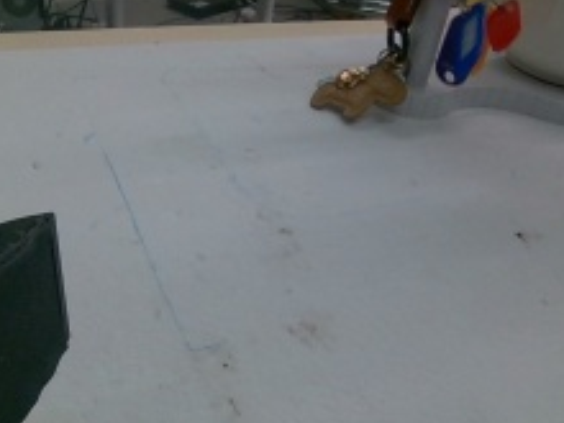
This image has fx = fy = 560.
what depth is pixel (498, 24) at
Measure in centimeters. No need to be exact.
33 centimeters

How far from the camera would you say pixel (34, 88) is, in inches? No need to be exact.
13 inches

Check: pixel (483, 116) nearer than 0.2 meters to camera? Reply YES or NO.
NO

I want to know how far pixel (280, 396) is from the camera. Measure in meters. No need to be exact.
0.18 meters

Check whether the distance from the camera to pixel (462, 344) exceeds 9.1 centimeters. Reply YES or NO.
YES

